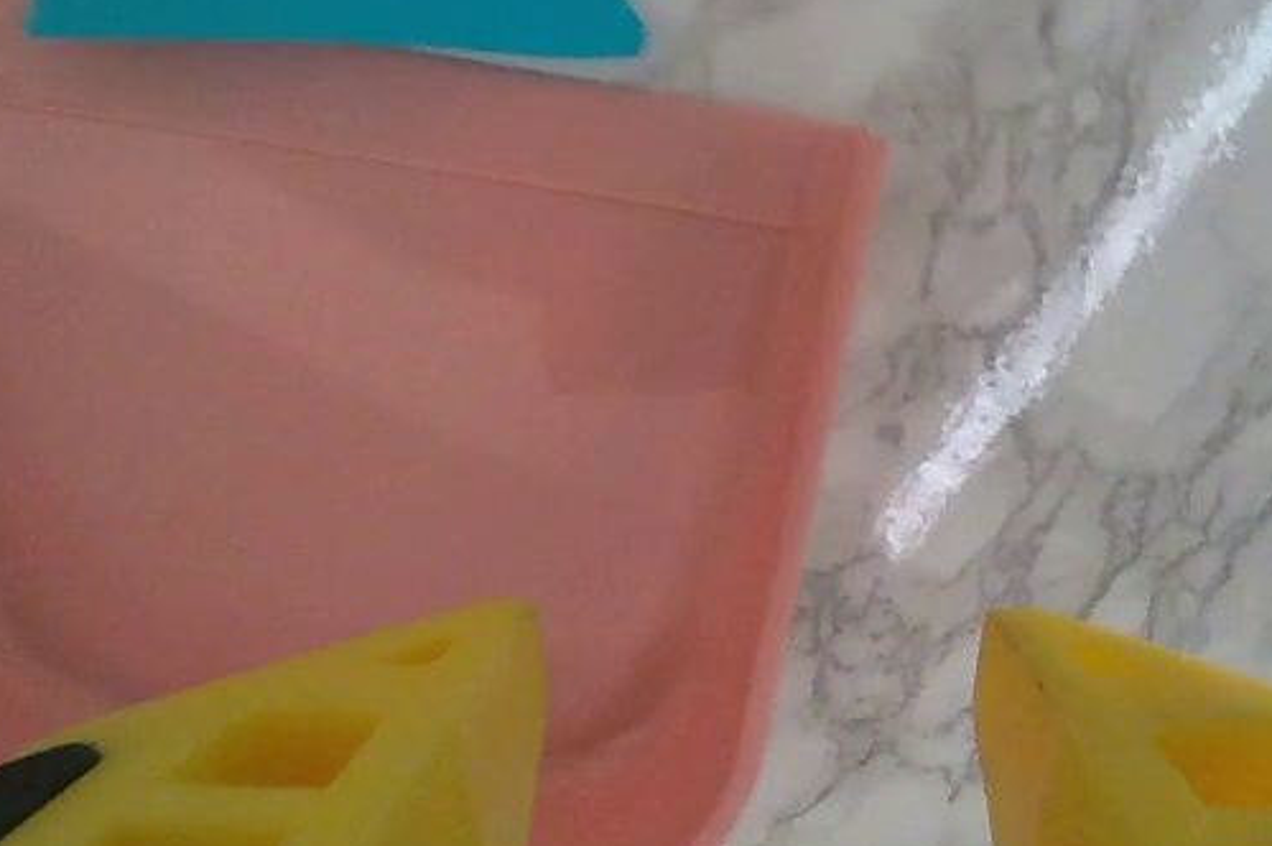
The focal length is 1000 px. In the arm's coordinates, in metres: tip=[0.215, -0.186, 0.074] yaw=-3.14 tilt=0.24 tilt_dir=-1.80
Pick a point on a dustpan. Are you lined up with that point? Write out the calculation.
Dustpan: at (325, 378)
Going straight down, the gripper lands at: (744, 420)
Error right in the image: about -0.065 m
Error up in the image: about 0.007 m
Image right, in the arm's axes = (cos(yaw), sin(yaw)) = (cos(-3.14), sin(-3.14)) = (-1.000, -0.002)
Image up, in the arm's axes = (-sin(yaw), cos(yaw)) = (0.002, -1.000)
Move = error right * image right + error up * image up = -0.065 * (-1.000, -0.002) + 0.007 * (0.002, -1.000) = (0.065, -0.007) m
Goal = tip + move = (0.215, -0.186) + (0.065, -0.007) = (0.280, -0.193) m
Distance to move = sqrt(0.065^2 + (-0.007)^2) = 0.065 m
Lined up (within 0.02 m)? 0.065 >= 0.02, so no
